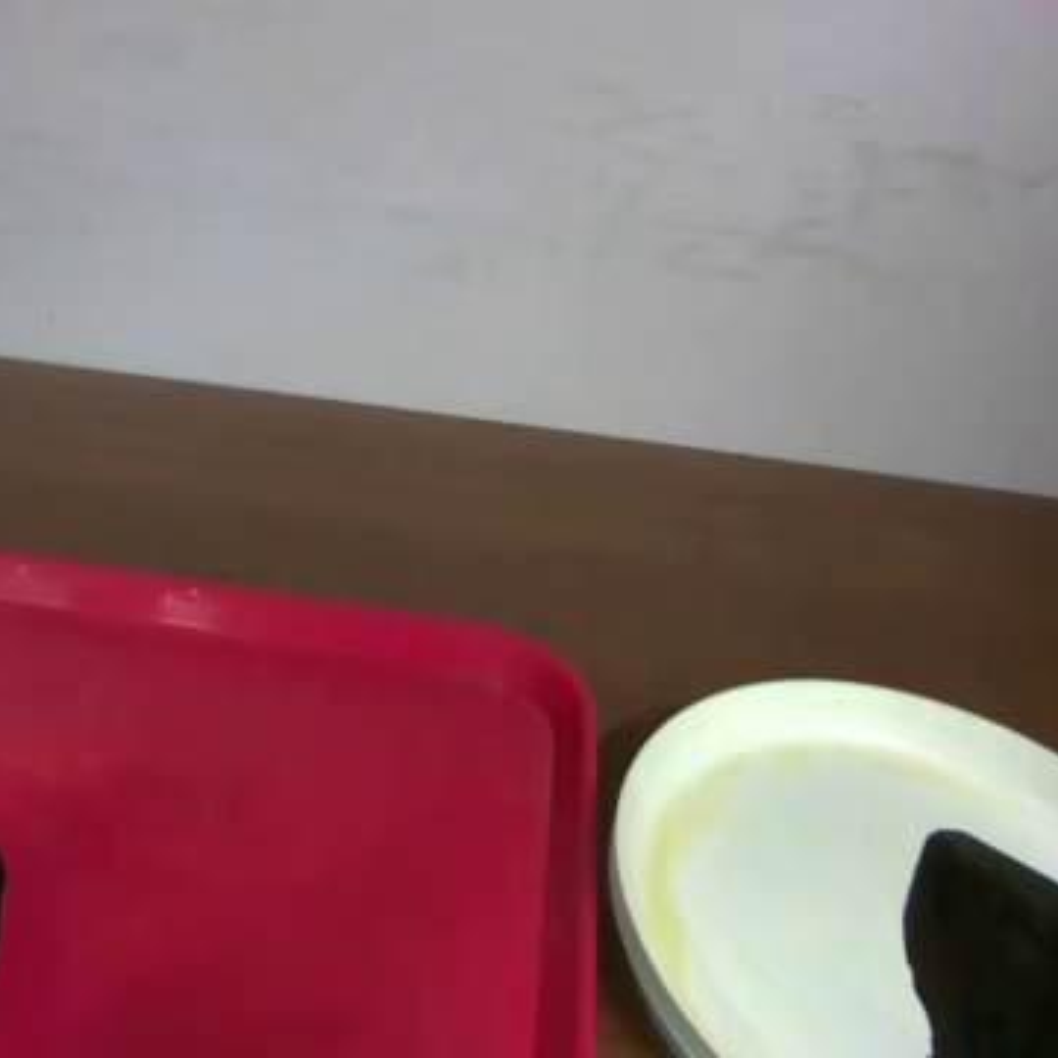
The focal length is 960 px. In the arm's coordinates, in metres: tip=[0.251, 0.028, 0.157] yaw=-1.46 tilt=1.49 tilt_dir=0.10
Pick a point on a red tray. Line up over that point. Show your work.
Red tray: pixel (268, 777)
Spot straight below the gripper: below the picture
Offset right in the picture ≈ -0.048 m
Offset up in the picture ≈ 0.179 m
Picture right, in the arm's axes = (cos(yaw), sin(yaw)) = (cos(-1.46), sin(-1.46)) = (0.111, -0.994)
Picture up, in the arm's axes = (-sin(yaw), cos(yaw)) = (0.994, 0.111)
Move = offset right × picture right + offset up × picture up = -0.048 × (0.111, -0.994) + 0.179 × (0.994, 0.111) = (0.173, 0.068) m
New position = tip + move = (0.251, 0.028) + (0.173, 0.068) = (0.424, 0.096) m
Length of the move = √(0.173² + 0.068²) = 0.186 m
Already lined up (within 0.02 m)? 0.186 ≥ 0.02, so no
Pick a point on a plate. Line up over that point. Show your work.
Plate: pixel (797, 780)
Spot straight below the gripper: below the picture
Offset right in the picture ≈ 0.139 m
Offset up in the picture ≈ 0.189 m
Picture right, in the arm's axes = (cos(yaw), sin(yaw)) = (cos(-1.46), sin(-1.46)) = (0.111, -0.994)
Picture up, in the arm's axes = (-sin(yaw), cos(yaw)) = (0.994, 0.111)
Move = offset right × picture right + offset up × picture up = 0.139 × (0.111, -0.994) + 0.189 × (0.994, 0.111) = (0.203, -0.117) m
New position = tip + move = (0.251, 0.028) + (0.203, -0.117) = (0.454, -0.089) m
Length of the move = √(0.203² + (-0.117)²) = 0.234 m
Already lined up (within 0.02 m)? 0.234 ≥ 0.02, so no
